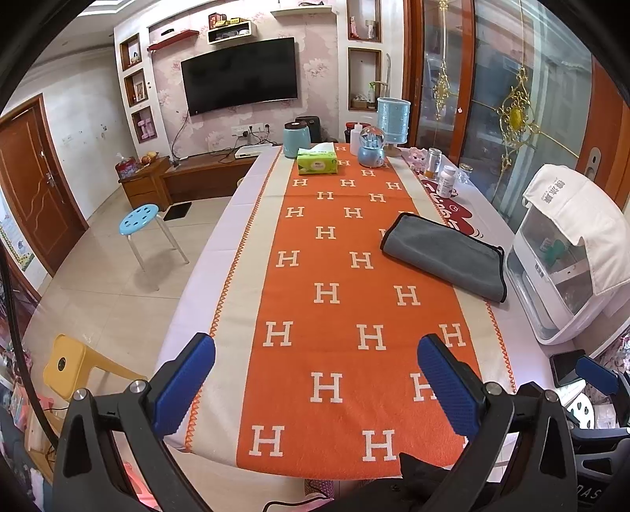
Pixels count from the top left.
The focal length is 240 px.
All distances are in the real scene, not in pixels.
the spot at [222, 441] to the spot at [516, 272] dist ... 26 inches
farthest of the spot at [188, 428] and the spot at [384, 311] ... the spot at [384, 311]
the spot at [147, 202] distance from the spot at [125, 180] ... 15 inches
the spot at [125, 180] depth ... 72 inches
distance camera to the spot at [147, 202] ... 82 inches
